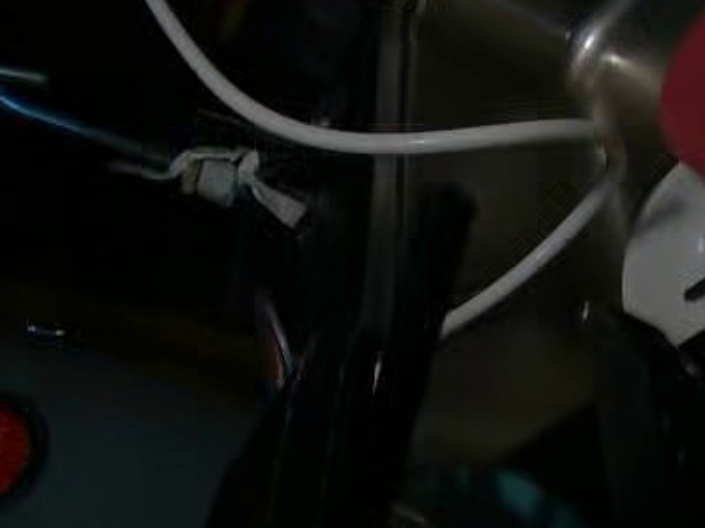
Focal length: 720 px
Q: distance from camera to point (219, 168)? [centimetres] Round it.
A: Around 51 centimetres.
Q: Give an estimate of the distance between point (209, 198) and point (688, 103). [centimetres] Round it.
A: I'd say 32 centimetres.
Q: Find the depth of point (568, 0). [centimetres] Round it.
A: Looks like 58 centimetres.
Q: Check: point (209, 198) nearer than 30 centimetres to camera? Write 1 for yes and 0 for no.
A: 0
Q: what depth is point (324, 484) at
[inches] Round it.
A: Around 3 inches.
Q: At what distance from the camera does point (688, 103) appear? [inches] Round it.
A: 16 inches.
